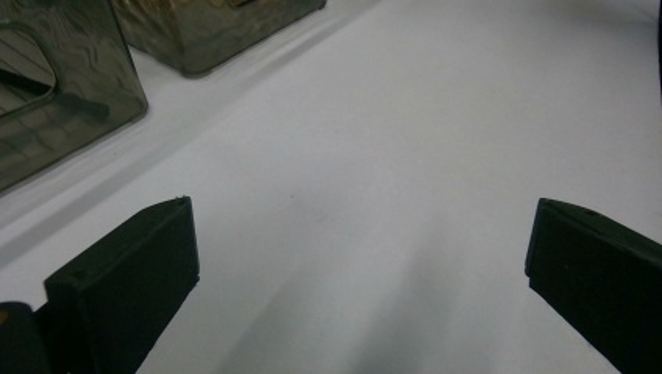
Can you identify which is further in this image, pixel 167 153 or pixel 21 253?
pixel 167 153

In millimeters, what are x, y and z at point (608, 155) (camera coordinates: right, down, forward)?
(167, -18, 200)

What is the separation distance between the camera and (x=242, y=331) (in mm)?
117

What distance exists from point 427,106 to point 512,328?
5.24 inches

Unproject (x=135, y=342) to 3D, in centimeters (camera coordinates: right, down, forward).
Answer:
(-3.8, 3.1, 6.6)

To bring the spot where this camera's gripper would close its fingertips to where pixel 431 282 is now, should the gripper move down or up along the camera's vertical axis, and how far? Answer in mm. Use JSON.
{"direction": "down", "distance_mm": 33}

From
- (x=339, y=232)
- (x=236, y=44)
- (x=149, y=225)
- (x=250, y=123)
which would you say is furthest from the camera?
(x=236, y=44)

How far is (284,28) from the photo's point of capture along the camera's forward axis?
252 millimetres

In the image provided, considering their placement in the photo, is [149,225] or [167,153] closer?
[149,225]

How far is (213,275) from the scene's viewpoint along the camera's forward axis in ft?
0.423

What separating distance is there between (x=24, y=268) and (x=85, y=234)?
0.069 feet

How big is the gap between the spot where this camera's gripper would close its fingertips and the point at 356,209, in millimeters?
43

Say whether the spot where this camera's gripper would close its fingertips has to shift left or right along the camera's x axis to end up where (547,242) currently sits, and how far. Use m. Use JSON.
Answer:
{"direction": "right", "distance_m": 0.040}

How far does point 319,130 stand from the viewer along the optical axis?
7.34 inches

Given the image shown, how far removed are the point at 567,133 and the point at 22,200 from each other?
28.8 centimetres

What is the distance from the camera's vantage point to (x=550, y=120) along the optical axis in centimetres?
21.6

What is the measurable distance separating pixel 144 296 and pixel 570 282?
9.0 centimetres

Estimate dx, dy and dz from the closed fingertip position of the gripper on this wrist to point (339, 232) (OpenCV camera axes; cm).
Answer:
(-0.6, 1.4, 3.4)

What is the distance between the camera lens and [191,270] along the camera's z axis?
0.086 meters

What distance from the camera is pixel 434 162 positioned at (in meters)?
0.180

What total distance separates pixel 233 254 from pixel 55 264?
0.065m

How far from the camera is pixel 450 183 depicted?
172mm

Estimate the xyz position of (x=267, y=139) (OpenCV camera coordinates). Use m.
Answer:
(-0.032, -0.024, 0.178)

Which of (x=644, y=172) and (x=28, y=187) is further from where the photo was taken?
(x=644, y=172)

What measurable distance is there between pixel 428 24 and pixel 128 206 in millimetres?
264

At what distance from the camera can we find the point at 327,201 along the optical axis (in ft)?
0.513

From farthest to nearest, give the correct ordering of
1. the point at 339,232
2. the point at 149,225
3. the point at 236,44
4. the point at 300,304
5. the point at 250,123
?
the point at 236,44
the point at 250,123
the point at 339,232
the point at 300,304
the point at 149,225
